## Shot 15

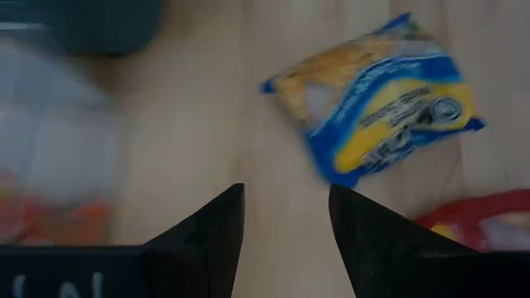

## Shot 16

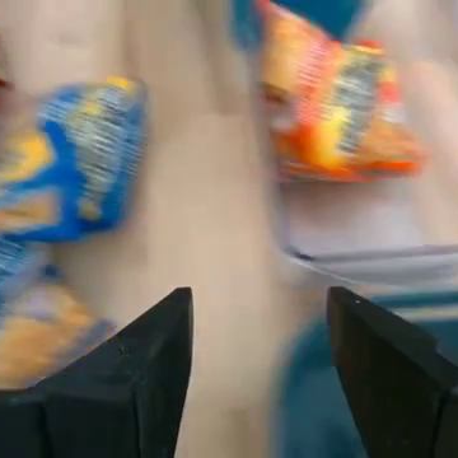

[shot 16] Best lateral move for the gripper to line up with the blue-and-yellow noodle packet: left.
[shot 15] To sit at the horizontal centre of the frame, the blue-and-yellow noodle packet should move left.
